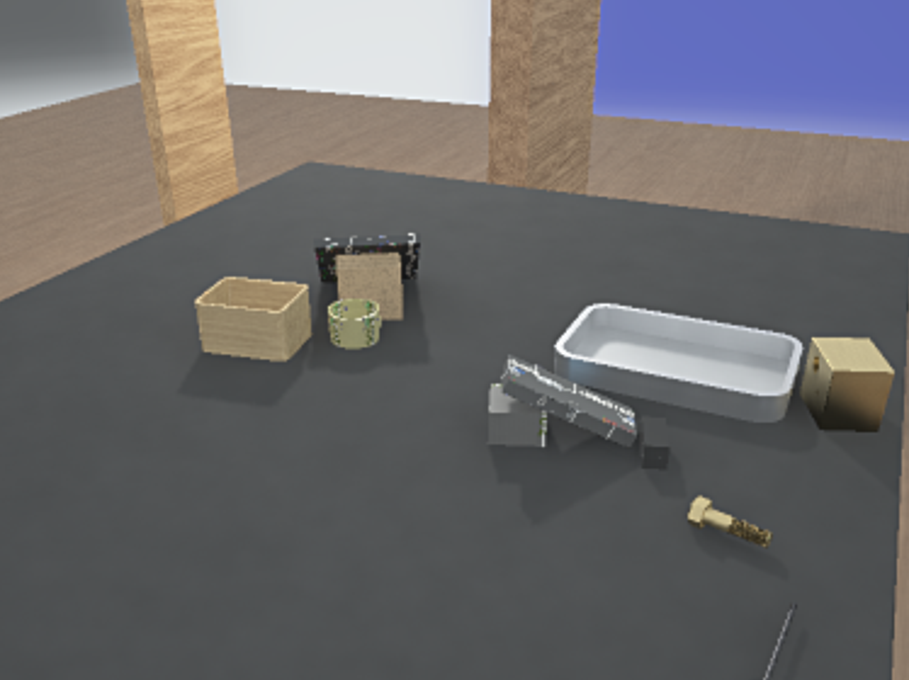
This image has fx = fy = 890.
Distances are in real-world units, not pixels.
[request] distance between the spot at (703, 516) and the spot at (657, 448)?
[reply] 78 millimeters
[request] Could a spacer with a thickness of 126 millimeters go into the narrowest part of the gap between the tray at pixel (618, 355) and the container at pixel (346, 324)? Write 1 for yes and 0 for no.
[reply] 1
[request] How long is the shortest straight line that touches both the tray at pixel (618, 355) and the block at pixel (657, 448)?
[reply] 60 millimeters
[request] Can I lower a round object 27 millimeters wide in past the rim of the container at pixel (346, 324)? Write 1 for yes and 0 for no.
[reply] 1
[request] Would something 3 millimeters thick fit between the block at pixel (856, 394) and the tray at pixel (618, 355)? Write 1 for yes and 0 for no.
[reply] 1
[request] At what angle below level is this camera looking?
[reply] 26 deg
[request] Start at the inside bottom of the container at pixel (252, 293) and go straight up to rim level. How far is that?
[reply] 49 millimeters
